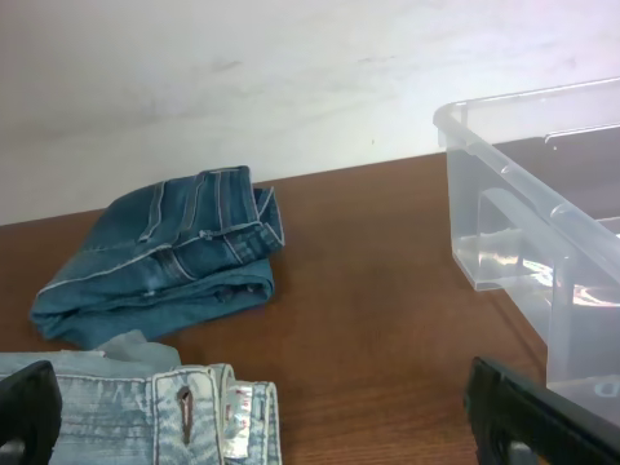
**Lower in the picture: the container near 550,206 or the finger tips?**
The finger tips

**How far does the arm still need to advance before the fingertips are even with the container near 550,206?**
11.6 centimetres

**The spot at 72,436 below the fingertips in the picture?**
Yes

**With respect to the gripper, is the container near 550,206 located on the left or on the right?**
Right

